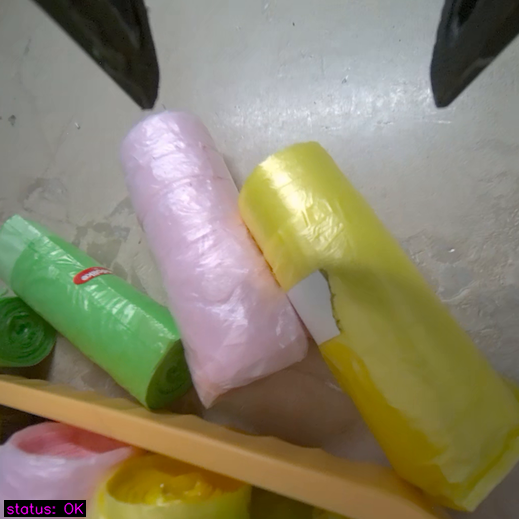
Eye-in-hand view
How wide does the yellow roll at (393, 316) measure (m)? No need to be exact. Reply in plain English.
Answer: About 0.05 m, judging by the image.
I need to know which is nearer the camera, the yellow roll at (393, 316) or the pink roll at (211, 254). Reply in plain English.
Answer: The nearer one is the yellow roll.
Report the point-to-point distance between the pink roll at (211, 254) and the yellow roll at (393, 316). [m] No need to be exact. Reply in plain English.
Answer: That's roughly 0.08 m.
